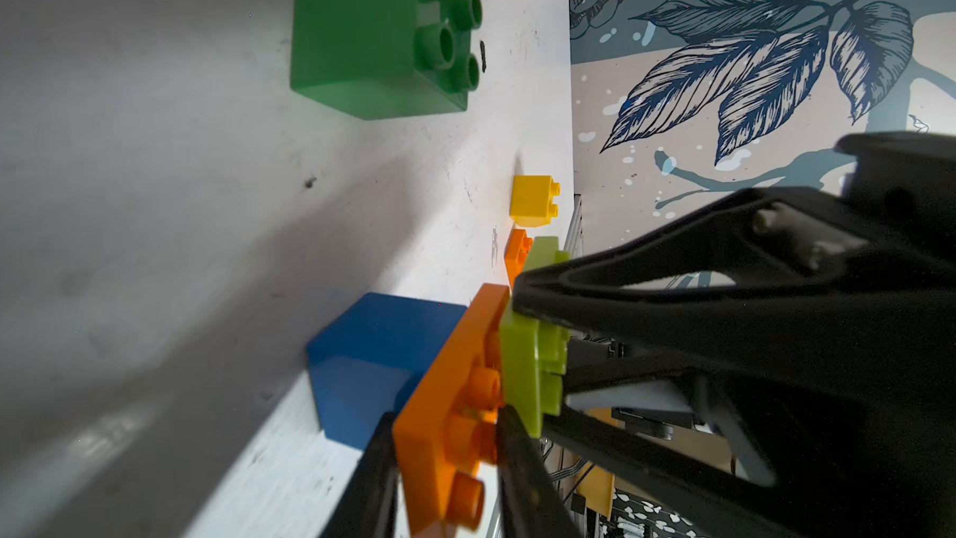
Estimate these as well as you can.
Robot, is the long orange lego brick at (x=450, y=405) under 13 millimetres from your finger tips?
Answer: No.
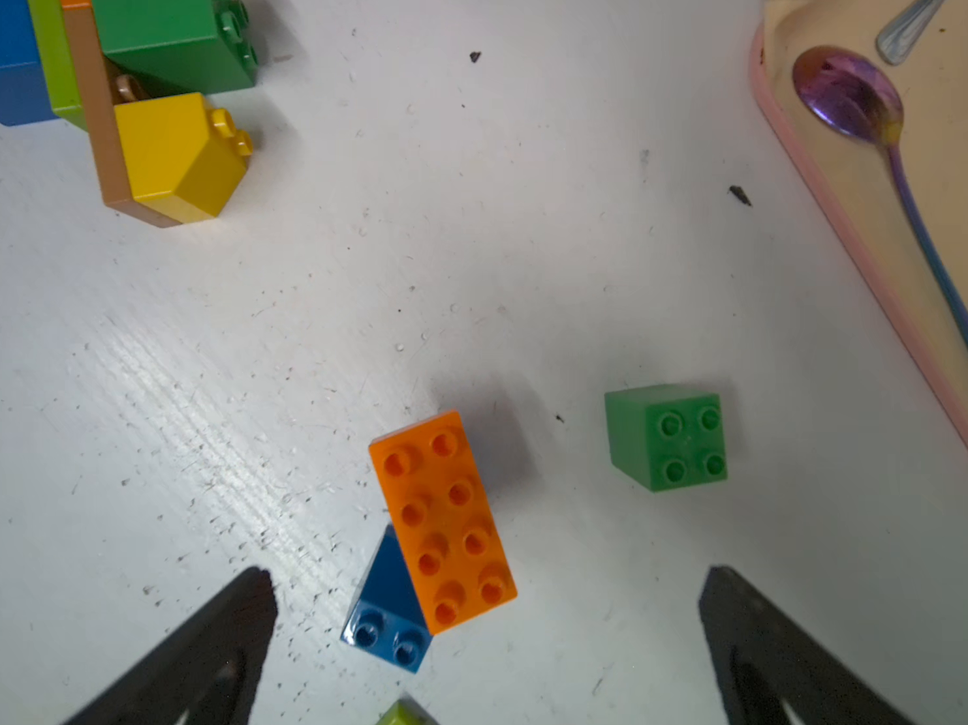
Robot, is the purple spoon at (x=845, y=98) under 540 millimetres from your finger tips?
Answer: Yes.
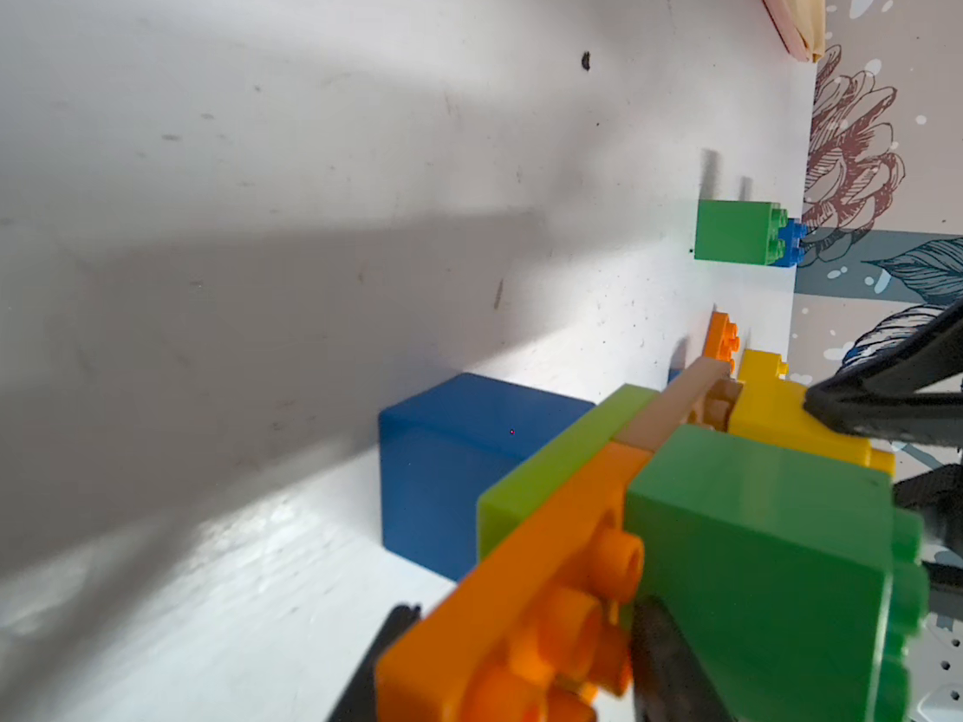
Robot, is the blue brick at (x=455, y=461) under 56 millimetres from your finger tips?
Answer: Yes.
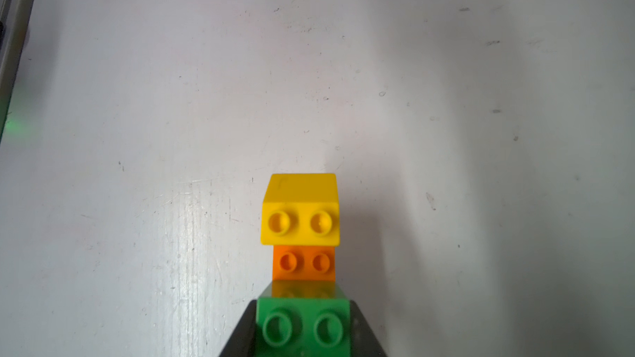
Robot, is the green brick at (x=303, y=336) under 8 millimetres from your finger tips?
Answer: No.
